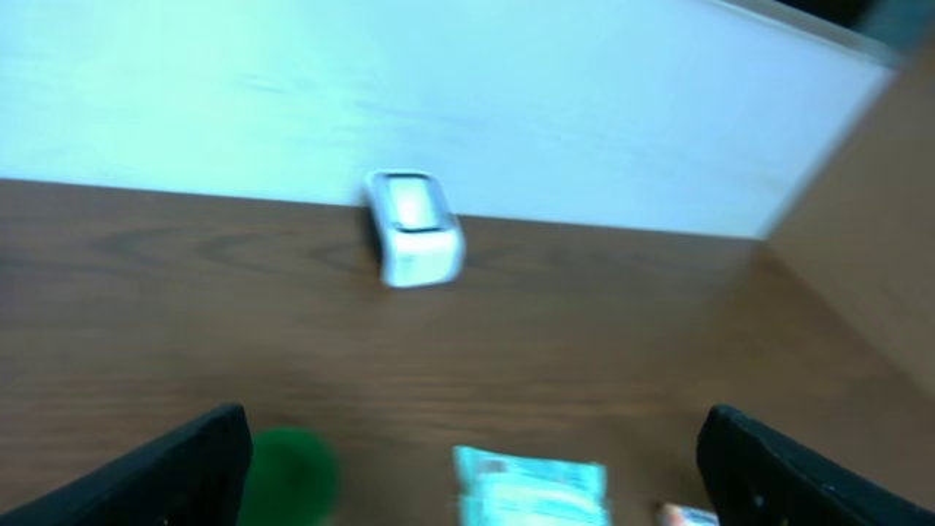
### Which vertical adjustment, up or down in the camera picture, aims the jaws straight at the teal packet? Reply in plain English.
Down, toward the teal packet.

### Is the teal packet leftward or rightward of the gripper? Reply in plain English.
Hmm, right.

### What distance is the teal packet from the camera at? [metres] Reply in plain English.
It's about 0.377 m away.

